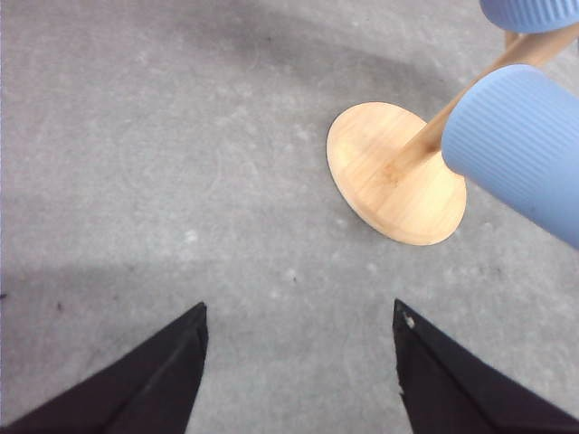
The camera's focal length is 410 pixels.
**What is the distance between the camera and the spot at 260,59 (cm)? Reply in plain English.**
Along the camera's viewing axis, the spot at 260,59 is 38.9 cm out.

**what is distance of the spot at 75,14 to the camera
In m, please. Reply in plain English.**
The spot at 75,14 appears at a camera distance of 0.323 m.

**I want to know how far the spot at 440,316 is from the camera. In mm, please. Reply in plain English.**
The distance between the lens and the spot at 440,316 is 343 mm.

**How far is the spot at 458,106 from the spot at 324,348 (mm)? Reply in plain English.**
The Euclidean distance from the spot at 458,106 to the spot at 324,348 measures 183 mm.

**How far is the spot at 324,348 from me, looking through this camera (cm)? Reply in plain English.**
In this image, the depth of the spot at 324,348 is roughly 28.8 cm.

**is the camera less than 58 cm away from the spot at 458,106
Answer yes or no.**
Yes

